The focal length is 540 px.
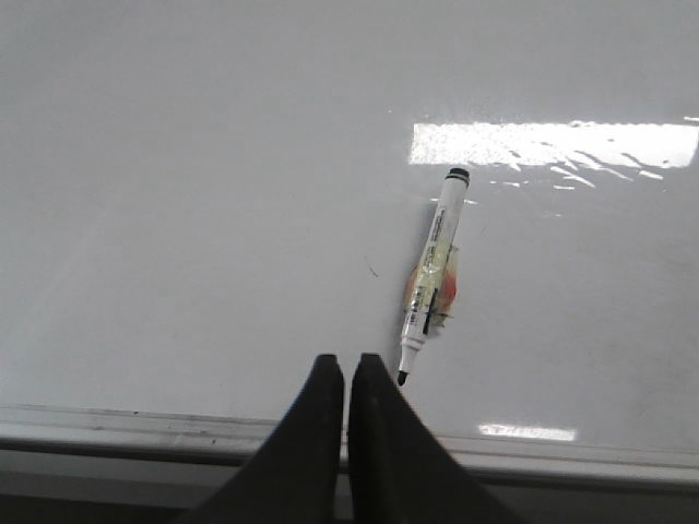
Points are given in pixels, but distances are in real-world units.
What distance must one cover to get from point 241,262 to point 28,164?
164mm

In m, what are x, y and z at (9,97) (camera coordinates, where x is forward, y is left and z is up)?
(0.390, 0.245, 0.102)

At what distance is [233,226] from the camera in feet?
1.168

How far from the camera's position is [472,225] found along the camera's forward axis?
0.359 metres

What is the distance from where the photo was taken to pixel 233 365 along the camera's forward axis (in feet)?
1.055

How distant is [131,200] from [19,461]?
0.165 m

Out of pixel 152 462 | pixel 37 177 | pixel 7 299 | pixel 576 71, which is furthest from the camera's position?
pixel 576 71

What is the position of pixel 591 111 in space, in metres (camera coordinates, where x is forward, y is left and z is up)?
(0.394, -0.175, 0.093)

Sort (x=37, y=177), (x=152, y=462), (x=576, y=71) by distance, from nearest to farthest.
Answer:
(x=152, y=462)
(x=37, y=177)
(x=576, y=71)

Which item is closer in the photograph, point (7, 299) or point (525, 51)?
point (7, 299)

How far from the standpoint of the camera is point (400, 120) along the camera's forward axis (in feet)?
1.276

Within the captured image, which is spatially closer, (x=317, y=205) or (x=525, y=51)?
(x=317, y=205)

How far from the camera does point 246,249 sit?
35.0cm

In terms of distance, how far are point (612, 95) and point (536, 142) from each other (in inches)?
2.85

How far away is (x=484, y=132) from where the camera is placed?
386 millimetres

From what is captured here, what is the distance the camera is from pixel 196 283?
341 mm

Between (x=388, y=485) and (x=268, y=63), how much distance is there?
0.380 meters

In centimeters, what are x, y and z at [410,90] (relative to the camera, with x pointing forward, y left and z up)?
(39.9, -4.4, 11.1)

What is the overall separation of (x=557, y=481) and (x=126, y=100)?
0.374 m

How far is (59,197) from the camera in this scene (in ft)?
1.184

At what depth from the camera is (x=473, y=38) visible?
1.368ft

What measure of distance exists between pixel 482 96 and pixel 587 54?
92mm

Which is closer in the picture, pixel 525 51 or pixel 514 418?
pixel 514 418
